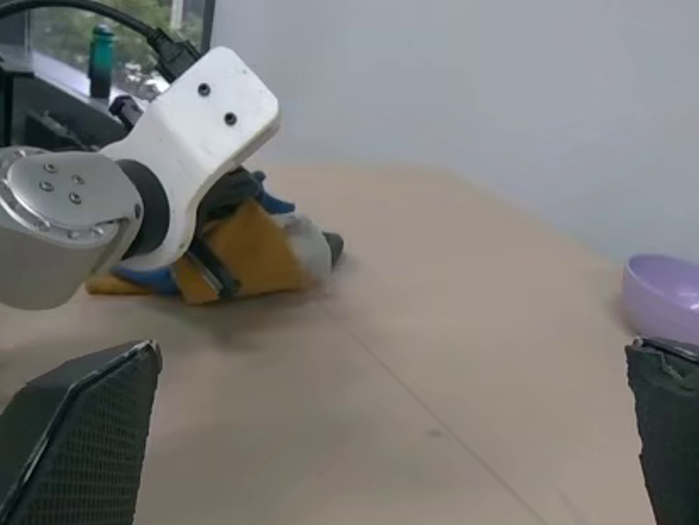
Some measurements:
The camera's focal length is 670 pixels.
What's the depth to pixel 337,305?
468 mm
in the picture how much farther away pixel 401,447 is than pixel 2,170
97 mm
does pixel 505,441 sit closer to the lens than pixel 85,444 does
No
